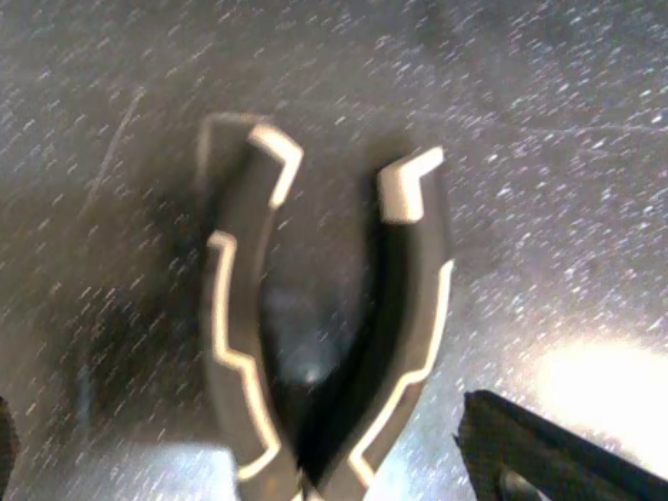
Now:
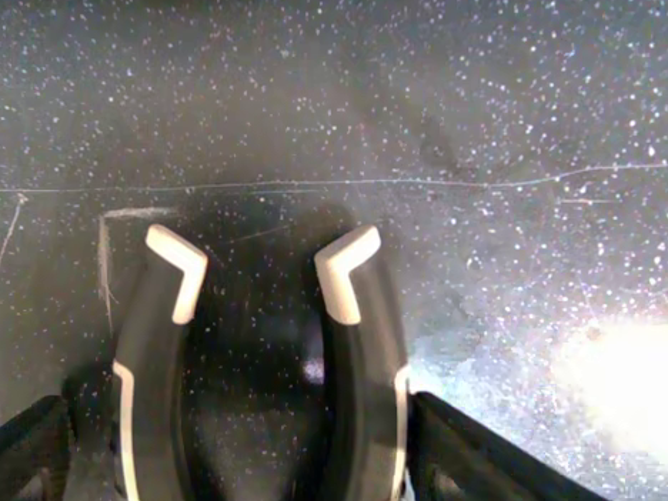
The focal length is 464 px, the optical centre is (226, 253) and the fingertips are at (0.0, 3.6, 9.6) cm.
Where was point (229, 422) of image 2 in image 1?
[292, 305]
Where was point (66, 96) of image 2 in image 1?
[187, 8]
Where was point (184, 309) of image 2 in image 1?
[281, 193]
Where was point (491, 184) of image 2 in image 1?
[528, 130]
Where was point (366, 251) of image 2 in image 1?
[432, 163]
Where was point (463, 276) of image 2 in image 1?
[496, 203]
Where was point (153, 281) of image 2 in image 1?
[260, 167]
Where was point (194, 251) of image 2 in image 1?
[295, 146]
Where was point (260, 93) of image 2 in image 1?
[351, 27]
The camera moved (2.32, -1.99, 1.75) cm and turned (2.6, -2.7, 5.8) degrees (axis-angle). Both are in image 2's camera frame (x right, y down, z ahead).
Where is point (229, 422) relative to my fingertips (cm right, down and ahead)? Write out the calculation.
Match in image 1: (292, 305)
Lens distortion: small
With the camera's turn undone = (292, 305) rotated by (-2.6, 2.7, -5.8) degrees = (321, 319)
Shift in y = 319 − 422 = -103 px
Pixels from centre = 319 − 253 = 66 px
Depth = (focal length × move down − pixels from centre × move ahead) / shift = (464 × (-1.99) − 66 × 1.75) / (-103) = (-923.36 − 115.5) / (-103) = -1038.86 / (-103) = 10.1 cm
Right of the camera = (x − centre x) × depth / focal length = (229 − 226) × 10.1 / 464 = 0.1 cm
Down from the camera = (y − centre y) × depth / focal length = (422 − 253) × 10.1 / 464 = 3.7 cm
From the fingertips = (right, down, depth) − fingertips = (0.1, 3.7, 10.1) − (0.0, 3.6, 9.6) = (0.1, 0.1, 0.5) cm
Would closing now pinch that exact spot? yes
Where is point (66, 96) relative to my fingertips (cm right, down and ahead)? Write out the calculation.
Match in image 1: (187, 8)
Lens distortion: small
With the camera's turn undone = (187, 8) rotated by (-2.6, 2.7, -5.8) degrees = (187, 39)
Shift in x = 187 − 66 = 121 px
Pixels from centre = 187 − 226 = -39 px
Depth = (focal length × move right − pixels from centre × move ahead) / shift = (464 × 2.32 − (-39) × 1.75) / 121 = (1076.48 − (-68.25)) / 121 = 1144.73 / 121 = 9.5 cm
Right of the camera = (x − centre x) × depth / focal length = (66 − 226) × 9.5 / 464 = -3.3 cm
Down from the camera = (y − centre y) × depth / focal length = (96 − 253) × 9.5 / 464 = -3.2 cm
From the fingertips = (right, down, depth) − fingertips = (-3.3, -3.2, 9.5) − (0.0, 3.6, 9.6) = (-3.3, -6.8, -0.1) cm
Would closing now pinch that exact spot? no
